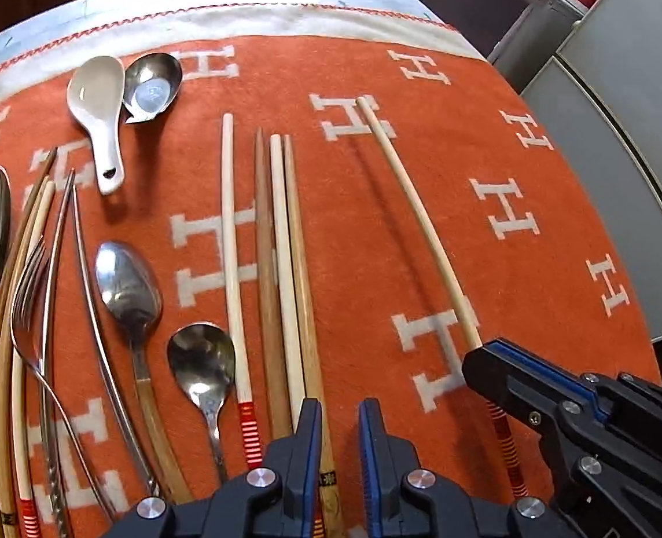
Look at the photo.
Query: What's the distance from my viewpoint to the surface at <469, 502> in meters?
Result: 0.061
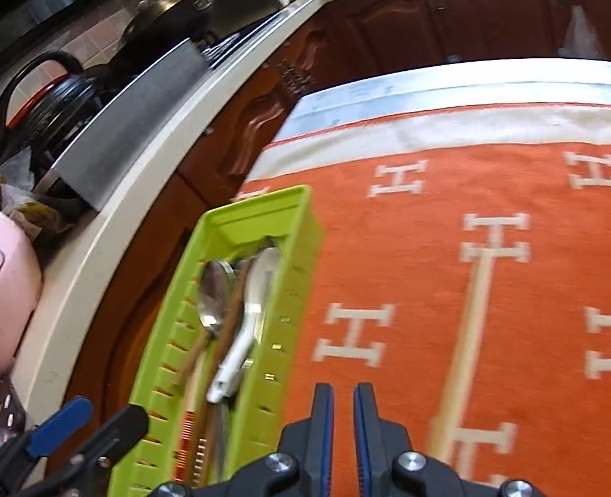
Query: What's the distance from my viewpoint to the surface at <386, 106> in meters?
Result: 0.396
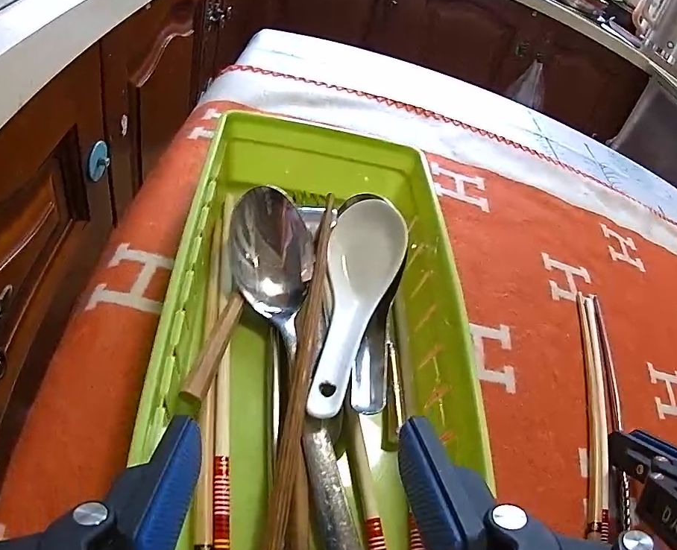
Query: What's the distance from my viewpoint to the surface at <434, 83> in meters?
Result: 0.481
